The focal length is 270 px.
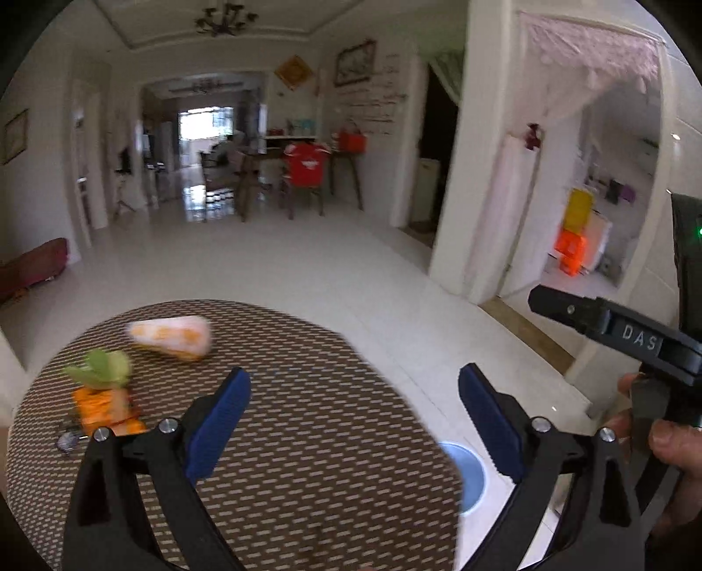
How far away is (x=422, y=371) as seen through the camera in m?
1.206

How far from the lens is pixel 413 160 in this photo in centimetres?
248.8

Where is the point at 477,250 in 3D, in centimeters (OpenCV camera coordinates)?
(79.2, -27.3, 159.6)

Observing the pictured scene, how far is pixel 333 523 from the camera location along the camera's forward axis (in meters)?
0.159

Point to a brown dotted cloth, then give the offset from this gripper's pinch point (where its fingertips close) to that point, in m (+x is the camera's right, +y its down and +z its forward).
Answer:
(306, 439), offset (-0.044, 0.103, 0.095)

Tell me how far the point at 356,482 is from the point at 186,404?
0.189 m

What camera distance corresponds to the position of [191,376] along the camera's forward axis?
25.9cm

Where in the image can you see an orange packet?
(105, 408)

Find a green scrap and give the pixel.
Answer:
(102, 366)

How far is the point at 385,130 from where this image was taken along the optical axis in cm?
252.3

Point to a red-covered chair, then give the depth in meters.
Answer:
(304, 164), 2.467 meters

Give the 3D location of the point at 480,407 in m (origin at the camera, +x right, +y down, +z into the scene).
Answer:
(0.047, 0.043, 0.086)

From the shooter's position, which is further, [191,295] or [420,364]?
[191,295]

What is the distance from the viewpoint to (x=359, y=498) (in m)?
0.181

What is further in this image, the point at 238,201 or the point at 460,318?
the point at 238,201

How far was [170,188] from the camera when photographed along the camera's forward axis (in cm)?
359.0

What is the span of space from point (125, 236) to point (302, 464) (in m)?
3.359

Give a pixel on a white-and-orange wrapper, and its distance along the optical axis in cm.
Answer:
(169,336), 25.9 cm

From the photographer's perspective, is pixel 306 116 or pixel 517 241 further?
pixel 306 116

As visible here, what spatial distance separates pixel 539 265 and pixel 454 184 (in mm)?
1254

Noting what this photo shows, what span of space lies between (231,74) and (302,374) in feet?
16.349

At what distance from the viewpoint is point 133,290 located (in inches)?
57.10
